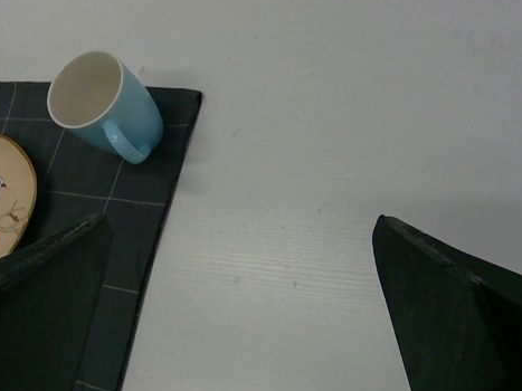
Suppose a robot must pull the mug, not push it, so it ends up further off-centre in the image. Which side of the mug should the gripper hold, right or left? Left.
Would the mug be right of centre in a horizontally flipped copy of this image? Yes.
